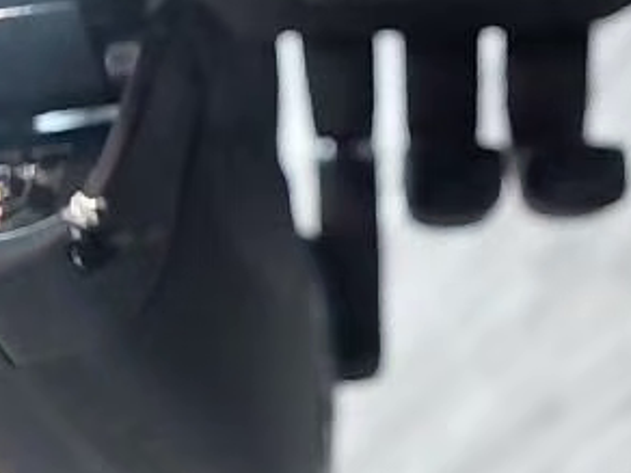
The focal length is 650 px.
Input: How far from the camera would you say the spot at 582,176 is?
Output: ~4.4 in
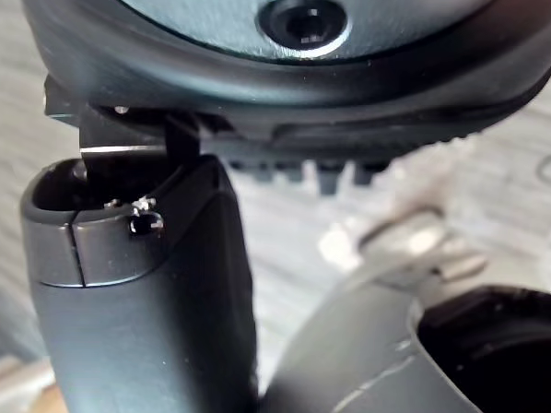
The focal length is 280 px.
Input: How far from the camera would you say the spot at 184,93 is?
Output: ~1.7 in
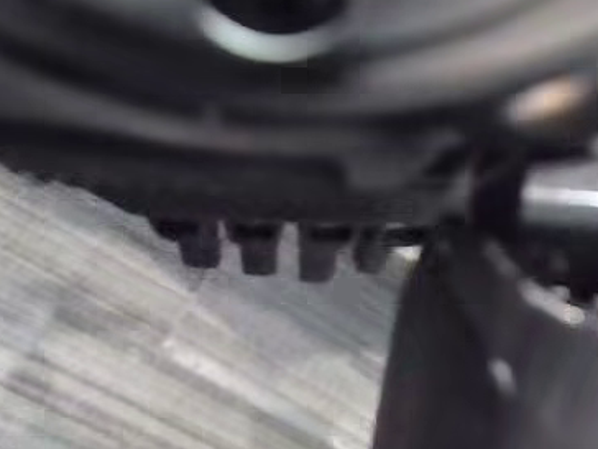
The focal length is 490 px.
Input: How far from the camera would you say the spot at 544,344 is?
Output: ~1.8 in
